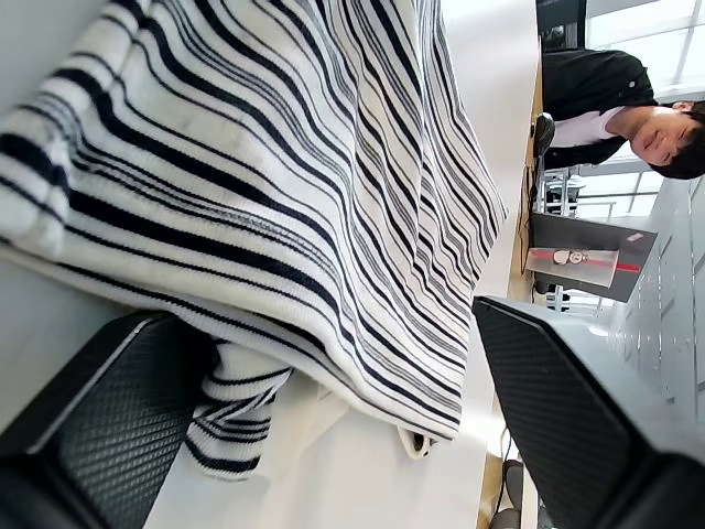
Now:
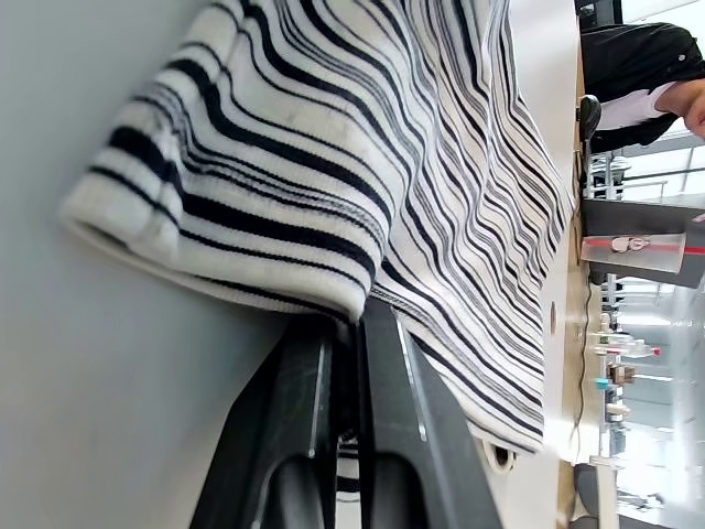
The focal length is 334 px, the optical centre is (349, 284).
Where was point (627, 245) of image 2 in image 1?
[567, 258]
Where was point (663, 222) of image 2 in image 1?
[600, 238]
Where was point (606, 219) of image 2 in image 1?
[551, 233]
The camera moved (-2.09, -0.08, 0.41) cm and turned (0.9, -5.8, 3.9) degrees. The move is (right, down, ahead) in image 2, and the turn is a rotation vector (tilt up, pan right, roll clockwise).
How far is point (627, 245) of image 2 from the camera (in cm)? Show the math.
Match in image 1: (567, 258)
Lens distortion: small
Without the rotation = (567, 258) rotated by (-0.9, 5.8, -3.9) degrees = (616, 244)
Parallax in x = 616 - 627 = -11 px
Pixels from centre = 616 - 349 = 267 px
Depth = (focal length · move right - pixels from centre · move ahead) / parallax = (334 · (-2.09) - 267 · 0.41) / (-11) = (-698.06 - 109.47) / (-11) = -807.53 / (-11) = 73.4 cm
